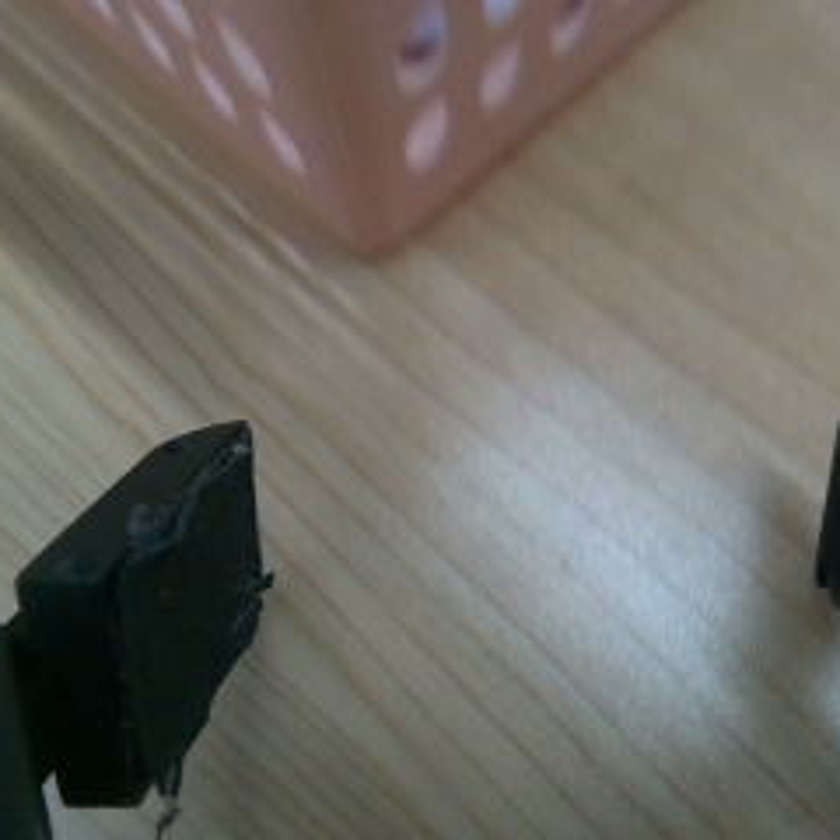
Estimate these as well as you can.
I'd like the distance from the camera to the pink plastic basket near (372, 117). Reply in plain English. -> From the lens, the pink plastic basket near (372, 117) is about 0.096 m away.
